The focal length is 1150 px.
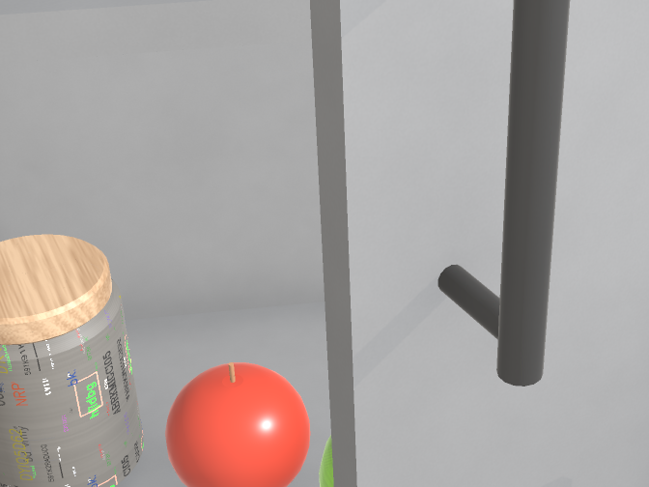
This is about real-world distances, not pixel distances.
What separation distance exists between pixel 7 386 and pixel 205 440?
9.4 cm

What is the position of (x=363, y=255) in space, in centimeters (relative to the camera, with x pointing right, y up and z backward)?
(0.9, -0.3, -27.4)

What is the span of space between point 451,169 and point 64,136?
41.7 cm

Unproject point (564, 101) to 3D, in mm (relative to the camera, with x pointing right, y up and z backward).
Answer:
(59, 35, -282)

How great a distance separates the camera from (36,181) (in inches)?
26.09

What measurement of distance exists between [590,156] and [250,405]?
0.939ft

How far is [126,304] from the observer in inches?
28.03

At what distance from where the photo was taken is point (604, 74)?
285mm

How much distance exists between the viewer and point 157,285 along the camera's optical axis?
707mm

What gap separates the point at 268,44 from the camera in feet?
2.081

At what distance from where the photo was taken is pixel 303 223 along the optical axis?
69.5 cm

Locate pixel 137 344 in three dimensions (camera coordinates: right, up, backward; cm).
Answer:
(-11.2, -6.1, -69.5)

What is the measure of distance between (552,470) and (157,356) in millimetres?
375

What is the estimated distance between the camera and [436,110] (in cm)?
26.4

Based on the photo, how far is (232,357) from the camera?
68.0 cm

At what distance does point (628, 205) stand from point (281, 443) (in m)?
0.275

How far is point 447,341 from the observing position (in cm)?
30.1
